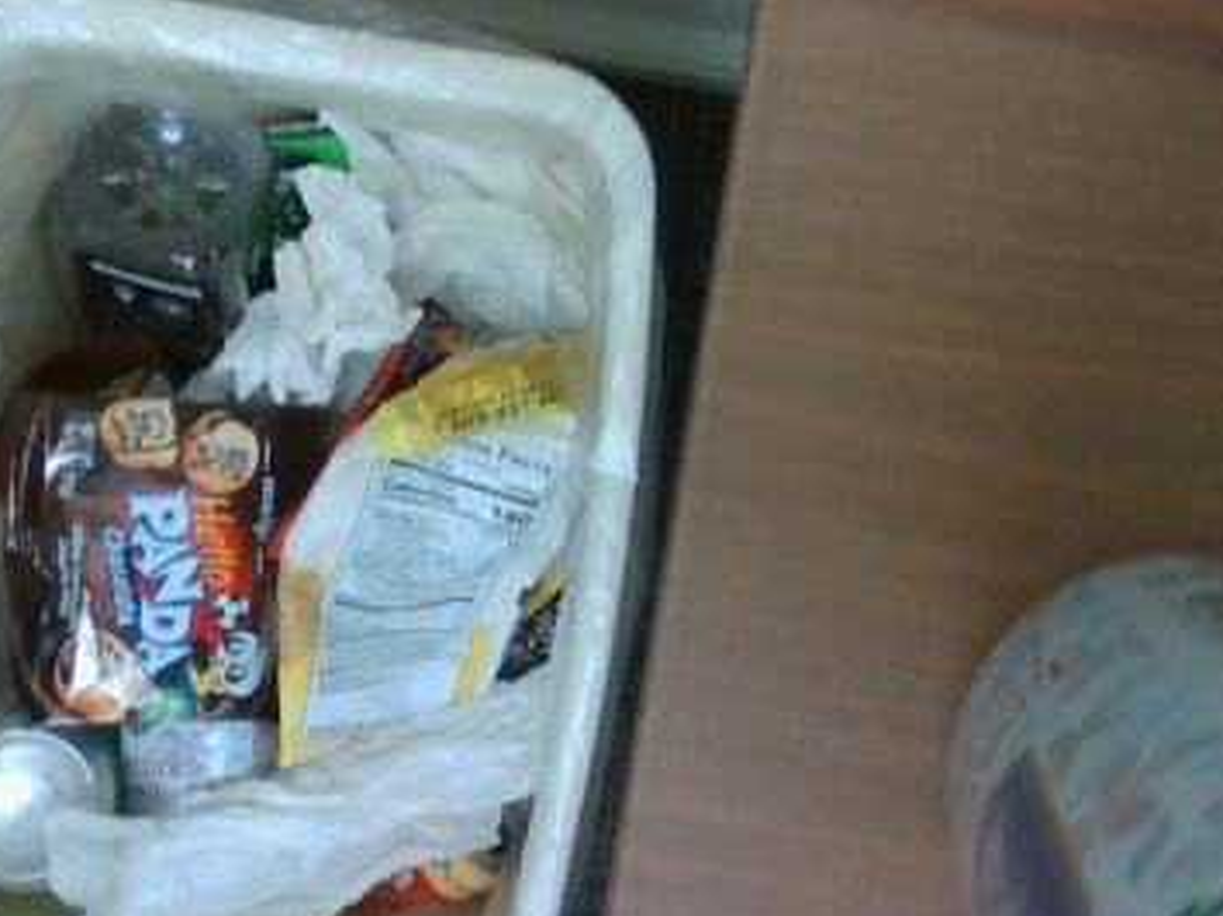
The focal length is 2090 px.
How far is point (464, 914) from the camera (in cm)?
72.1
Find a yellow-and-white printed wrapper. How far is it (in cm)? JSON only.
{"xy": [430, 578], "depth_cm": 66.7}
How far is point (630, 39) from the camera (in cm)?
90.9
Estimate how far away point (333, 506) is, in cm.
64.4
